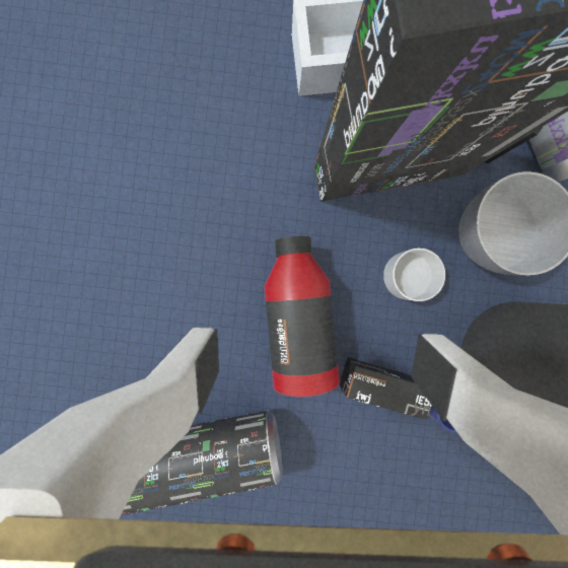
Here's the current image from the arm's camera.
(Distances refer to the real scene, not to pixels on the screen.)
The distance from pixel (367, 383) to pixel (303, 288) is 99mm.
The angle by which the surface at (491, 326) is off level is 89°.
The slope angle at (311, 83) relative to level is 90°.
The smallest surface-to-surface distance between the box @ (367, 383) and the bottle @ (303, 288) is 10mm.
